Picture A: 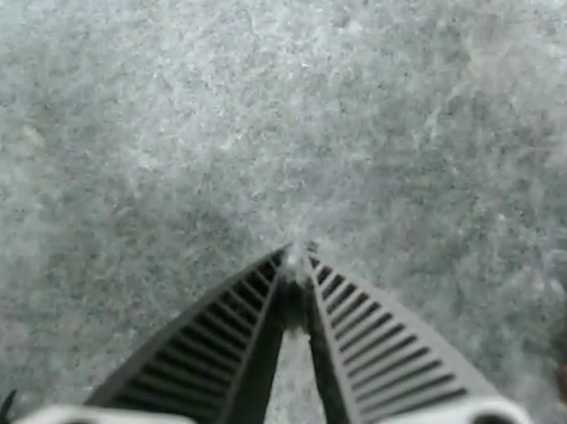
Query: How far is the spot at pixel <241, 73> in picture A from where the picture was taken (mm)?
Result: 192
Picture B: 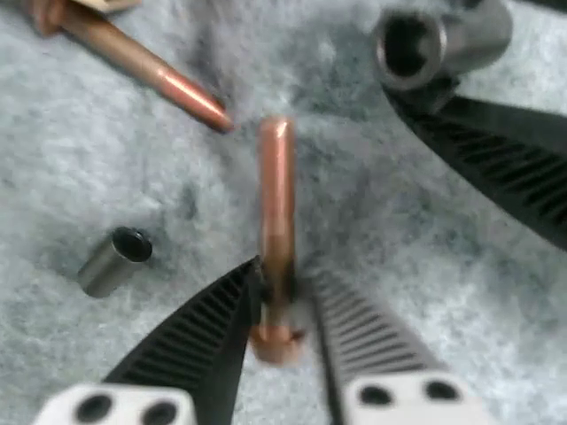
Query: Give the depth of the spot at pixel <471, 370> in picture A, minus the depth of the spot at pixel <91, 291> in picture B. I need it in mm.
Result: -93
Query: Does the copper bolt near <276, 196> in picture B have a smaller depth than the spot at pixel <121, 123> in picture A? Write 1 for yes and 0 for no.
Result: 1
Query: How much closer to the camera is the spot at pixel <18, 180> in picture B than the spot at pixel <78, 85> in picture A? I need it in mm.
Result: 28
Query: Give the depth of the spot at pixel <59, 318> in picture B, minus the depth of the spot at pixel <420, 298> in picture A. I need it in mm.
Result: 47
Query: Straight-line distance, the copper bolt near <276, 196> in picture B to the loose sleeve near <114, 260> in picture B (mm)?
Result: 88
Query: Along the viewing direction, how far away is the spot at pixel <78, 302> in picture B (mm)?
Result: 204
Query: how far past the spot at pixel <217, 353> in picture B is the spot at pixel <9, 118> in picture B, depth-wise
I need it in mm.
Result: 67
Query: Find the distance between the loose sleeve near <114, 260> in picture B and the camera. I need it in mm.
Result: 172
